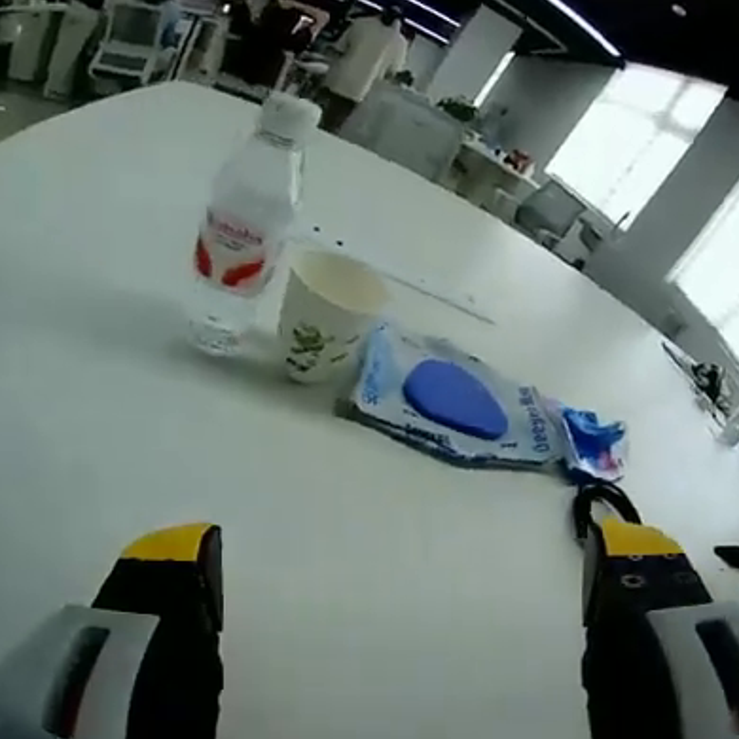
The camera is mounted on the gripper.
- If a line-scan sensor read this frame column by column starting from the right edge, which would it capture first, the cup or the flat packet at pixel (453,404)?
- The flat packet
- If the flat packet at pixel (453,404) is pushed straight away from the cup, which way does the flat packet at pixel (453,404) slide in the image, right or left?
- Right
